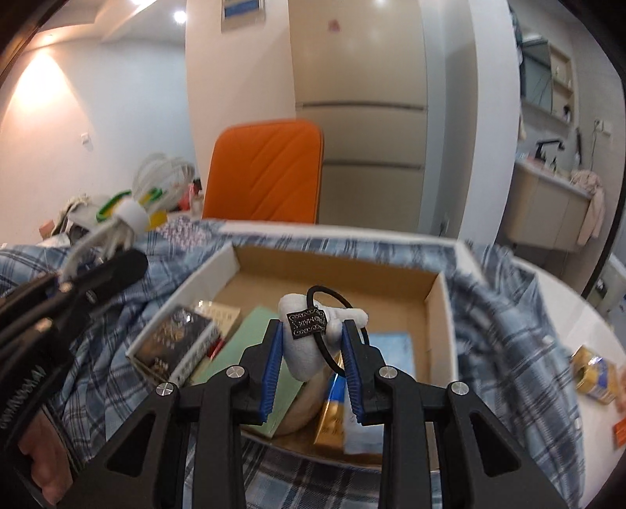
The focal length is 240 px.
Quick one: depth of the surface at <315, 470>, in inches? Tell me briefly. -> The range from the camera to the surface at <315, 470> is 4.5 in.
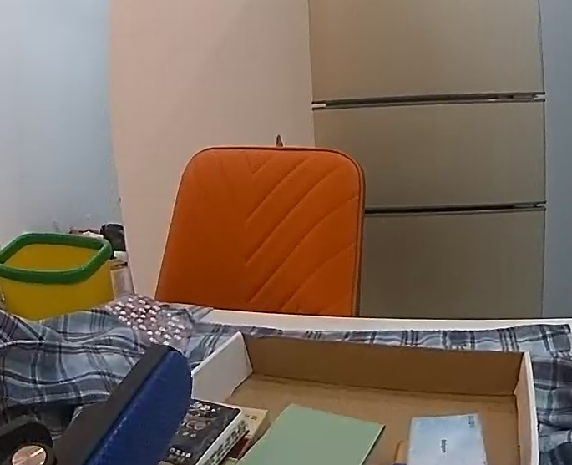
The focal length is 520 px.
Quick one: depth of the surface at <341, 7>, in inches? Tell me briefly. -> The range from the camera to the surface at <341, 7> is 41.4 in.
